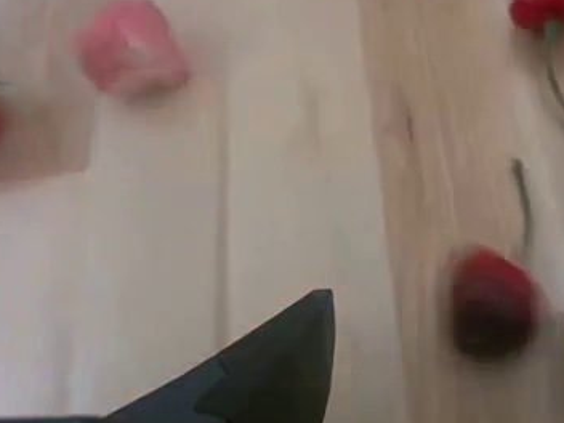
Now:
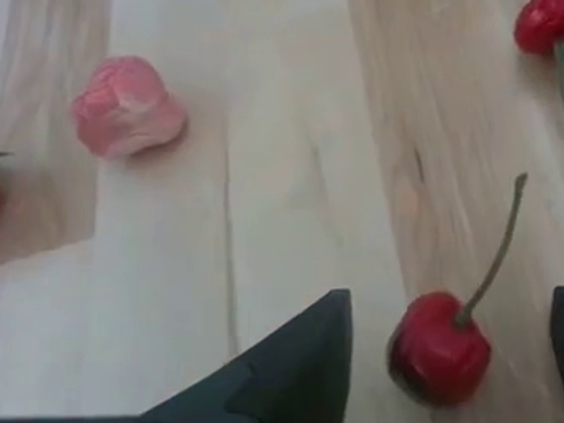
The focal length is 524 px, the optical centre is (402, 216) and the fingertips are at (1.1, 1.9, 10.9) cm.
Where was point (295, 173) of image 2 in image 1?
[292, 124]
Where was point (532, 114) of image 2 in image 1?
[519, 87]
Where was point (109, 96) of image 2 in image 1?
[115, 34]
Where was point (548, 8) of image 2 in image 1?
out of view
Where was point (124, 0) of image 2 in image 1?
out of view
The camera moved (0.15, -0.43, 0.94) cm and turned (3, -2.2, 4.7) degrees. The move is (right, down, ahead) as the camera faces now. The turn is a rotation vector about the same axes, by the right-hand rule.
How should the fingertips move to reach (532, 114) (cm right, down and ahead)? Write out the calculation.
Match in image 1: (519, 87)
Lens distortion: small
With the camera's turn undone = (519, 87) rotated by (-3, 2.2, -4.7) degrees = (529, 105)
Shift in y = 105 − 114 = -9 px, too small to triangulate
Depth ≈ 13.5 cm
Right of the camera = (x − centre x) × depth / focal length = (532 − 402) × 13.5 / 524 = 3.3 cm
Down from the camera = (y − centre y) × depth / focal length = (114 − 216) × 13.5 / 524 = -2.6 cm
Offset = (right, down, depth) − fingertips = (3.3, -2.6, 13.5) − (1.1, 1.9, 10.9) = (2.2, -4.5, 2.6) cm
Would closing now pinch that exact spot? no
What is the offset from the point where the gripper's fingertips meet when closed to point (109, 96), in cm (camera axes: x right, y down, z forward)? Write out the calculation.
Match in image 1: (115, 34)
Lens distortion: small
With the camera's turn undone = (115, 34) rotated by (-3, 2.2, -4.7) degrees = (132, 90)
Shift in x = 132 − 109 = 23 px
Pixels from centre = 132 − 402 = -270 px
Depth = (focal length × move right − pixels from centre × move ahead) / shift = (524 × 0.15 − (-270) × 0.94) / 23 = (78.6 − (-253.8)) / 23 = 332.4 / 23 = 14.5 cm
Right of the camera = (x − centre x) × depth / focal length = (109 − 402) × 14.5 / 524 = -8.1 cm
Down from the camera = (y − centre y) × depth / focal length = (96 − 216) × 14.5 / 524 = -3.3 cm
Offset = (right, down, depth) − fingertips = (-8.1, -3.3, 14.5) − (1.1, 1.9, 10.9) = (-9.2, -5.2, 3.6) cm
Would closing now pinch that exact spot? no
